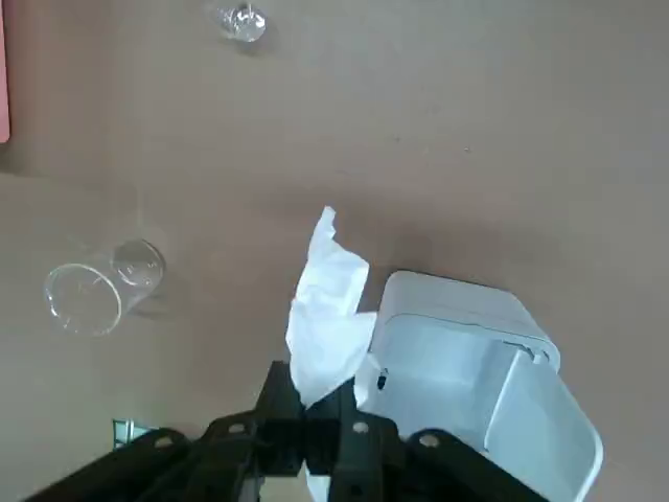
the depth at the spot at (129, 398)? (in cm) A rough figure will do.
Close to 55 centimetres.
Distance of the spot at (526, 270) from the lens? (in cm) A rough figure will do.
Its depth is about 43 centimetres.
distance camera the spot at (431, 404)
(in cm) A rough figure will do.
The spot at (431, 404) sits about 45 centimetres away.
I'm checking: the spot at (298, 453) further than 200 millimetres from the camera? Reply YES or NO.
NO
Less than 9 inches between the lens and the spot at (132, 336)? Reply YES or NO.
NO
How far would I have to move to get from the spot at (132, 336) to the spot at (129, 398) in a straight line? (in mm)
102 millimetres
